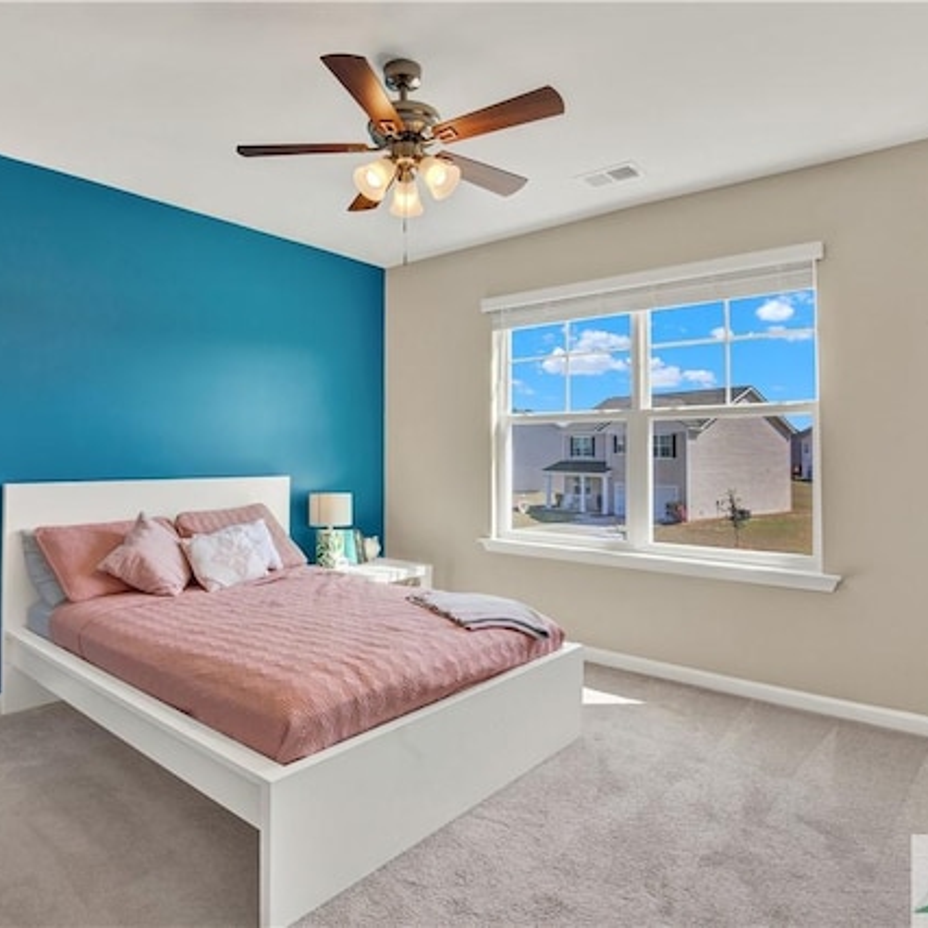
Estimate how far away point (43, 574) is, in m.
3.15
